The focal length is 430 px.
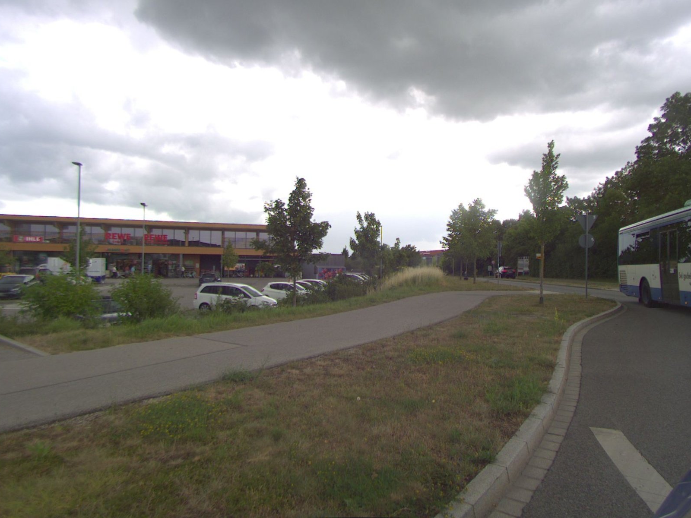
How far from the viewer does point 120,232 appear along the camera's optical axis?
58.0 meters

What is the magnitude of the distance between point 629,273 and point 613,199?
126 ft

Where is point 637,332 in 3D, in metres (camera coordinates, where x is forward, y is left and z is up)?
(8.62, -6.01, -1.46)

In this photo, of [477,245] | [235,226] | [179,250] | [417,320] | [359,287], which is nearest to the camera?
[417,320]

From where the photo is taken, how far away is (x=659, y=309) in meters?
12.6

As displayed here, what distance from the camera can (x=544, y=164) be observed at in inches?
541

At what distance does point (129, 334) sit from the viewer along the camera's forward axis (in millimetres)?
7899

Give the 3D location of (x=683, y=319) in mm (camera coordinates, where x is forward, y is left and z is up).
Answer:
(10400, -8434, -1446)

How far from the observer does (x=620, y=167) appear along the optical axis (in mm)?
56941

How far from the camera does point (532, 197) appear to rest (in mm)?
13951

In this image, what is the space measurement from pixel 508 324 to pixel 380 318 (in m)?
2.99

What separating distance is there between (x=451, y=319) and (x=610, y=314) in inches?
196

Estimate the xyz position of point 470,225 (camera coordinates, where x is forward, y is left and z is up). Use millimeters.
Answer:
(30503, -9061, 2329)

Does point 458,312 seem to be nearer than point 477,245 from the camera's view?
Yes

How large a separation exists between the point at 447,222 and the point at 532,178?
23.8 metres

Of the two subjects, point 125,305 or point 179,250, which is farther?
point 179,250

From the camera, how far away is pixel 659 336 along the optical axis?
8.07m

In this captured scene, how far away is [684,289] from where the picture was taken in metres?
11.7

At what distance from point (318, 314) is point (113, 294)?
5117mm

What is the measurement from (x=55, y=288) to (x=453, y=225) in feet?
101

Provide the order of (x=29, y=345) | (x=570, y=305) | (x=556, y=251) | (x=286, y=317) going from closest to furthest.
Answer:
(x=29, y=345) < (x=286, y=317) < (x=570, y=305) < (x=556, y=251)

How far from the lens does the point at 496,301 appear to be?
48.9 feet

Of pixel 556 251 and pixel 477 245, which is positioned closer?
pixel 477 245
